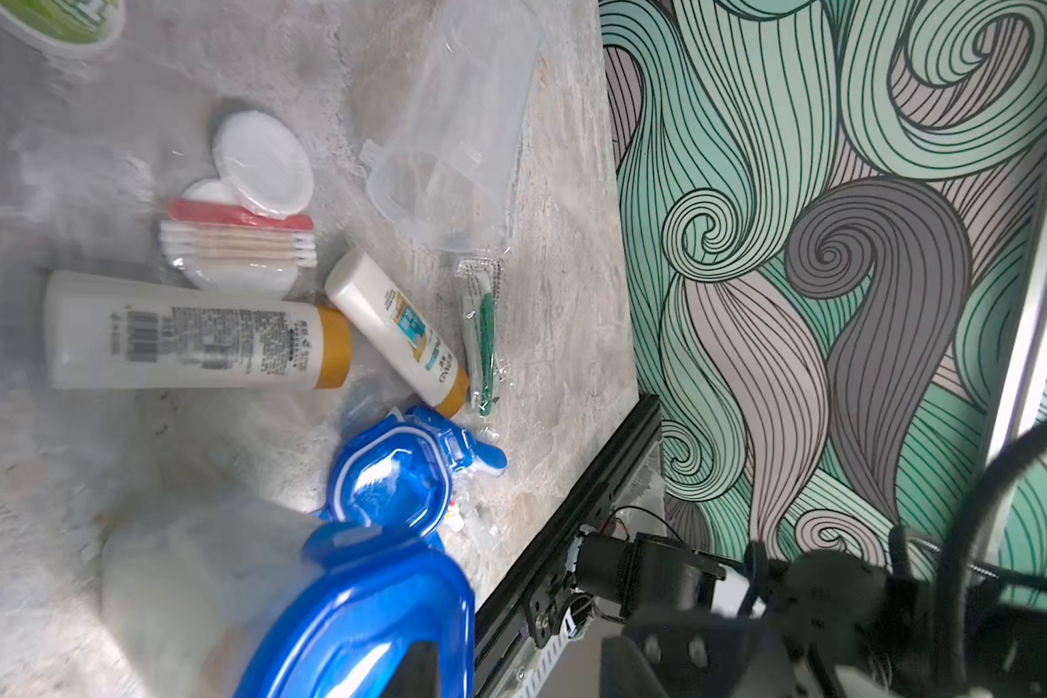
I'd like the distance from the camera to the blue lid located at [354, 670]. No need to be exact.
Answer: 0.13 m, roughly.
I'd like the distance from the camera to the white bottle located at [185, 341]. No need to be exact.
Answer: 0.19 m, roughly.
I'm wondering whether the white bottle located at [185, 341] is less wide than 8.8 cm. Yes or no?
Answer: Yes
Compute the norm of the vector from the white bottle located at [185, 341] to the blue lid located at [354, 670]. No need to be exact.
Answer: About 0.14 m.
